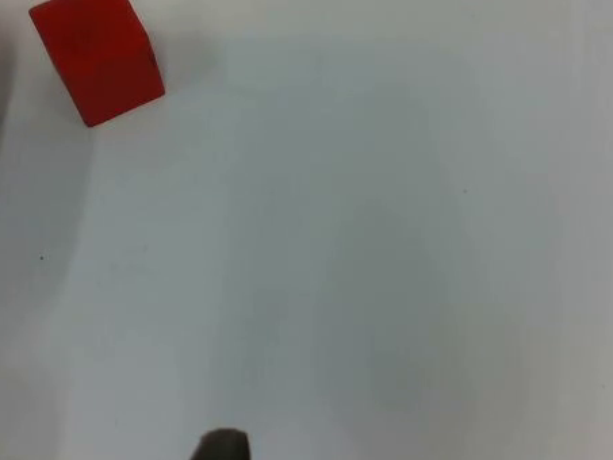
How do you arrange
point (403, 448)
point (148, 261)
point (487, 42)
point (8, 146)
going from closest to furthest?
point (403, 448) < point (148, 261) < point (8, 146) < point (487, 42)

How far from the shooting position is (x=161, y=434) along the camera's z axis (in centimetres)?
39.0

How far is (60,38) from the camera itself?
0.425 meters

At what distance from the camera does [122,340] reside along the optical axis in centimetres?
41.0

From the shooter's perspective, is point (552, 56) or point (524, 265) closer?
point (524, 265)

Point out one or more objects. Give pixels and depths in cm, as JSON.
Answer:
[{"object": "red cube", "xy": [99, 50], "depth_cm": 42.3}]

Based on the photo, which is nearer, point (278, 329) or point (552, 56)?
point (278, 329)

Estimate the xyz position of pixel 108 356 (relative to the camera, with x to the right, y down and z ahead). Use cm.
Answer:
(-9.8, 6.3, 40.6)

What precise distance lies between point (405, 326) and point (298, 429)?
75 millimetres

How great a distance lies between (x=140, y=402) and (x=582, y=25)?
32.9 centimetres

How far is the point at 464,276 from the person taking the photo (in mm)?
425

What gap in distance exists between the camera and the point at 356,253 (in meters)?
0.430

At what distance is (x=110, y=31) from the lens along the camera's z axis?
42.8 cm

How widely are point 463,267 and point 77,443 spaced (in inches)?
8.29

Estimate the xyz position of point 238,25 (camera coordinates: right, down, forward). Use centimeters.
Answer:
(-4.0, -12.1, 49.1)

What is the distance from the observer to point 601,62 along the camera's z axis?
1.578 ft

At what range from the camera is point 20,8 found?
495 millimetres

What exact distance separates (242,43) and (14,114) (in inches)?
5.34
